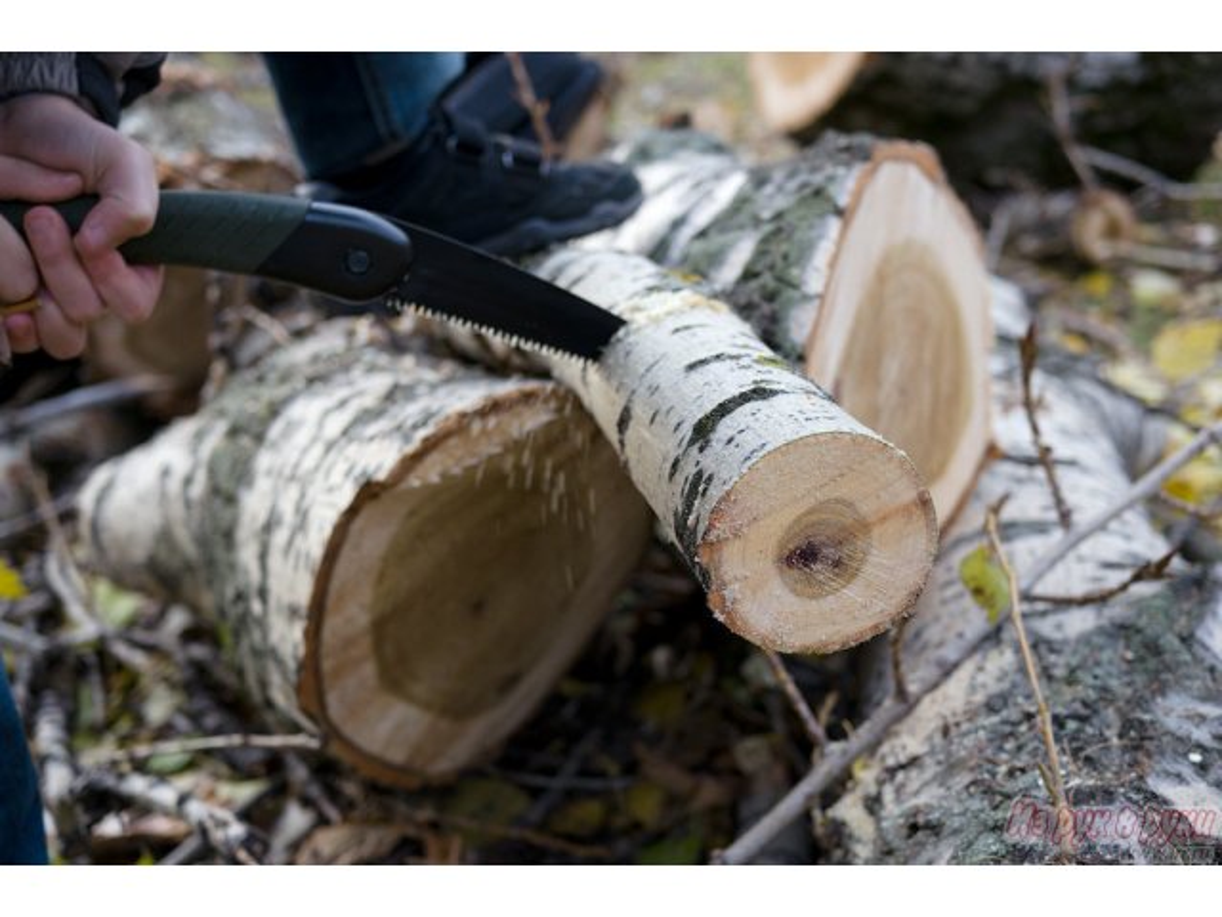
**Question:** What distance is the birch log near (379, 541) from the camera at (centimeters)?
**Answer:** 89.1

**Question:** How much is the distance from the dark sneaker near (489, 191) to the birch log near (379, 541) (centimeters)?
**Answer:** 23.2

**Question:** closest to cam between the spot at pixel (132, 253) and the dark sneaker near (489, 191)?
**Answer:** spot at pixel (132, 253)

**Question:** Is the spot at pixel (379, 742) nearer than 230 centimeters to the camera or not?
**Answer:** Yep

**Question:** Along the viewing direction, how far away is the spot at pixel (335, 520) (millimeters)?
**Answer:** 870

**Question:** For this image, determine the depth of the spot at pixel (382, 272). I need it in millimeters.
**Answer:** 821

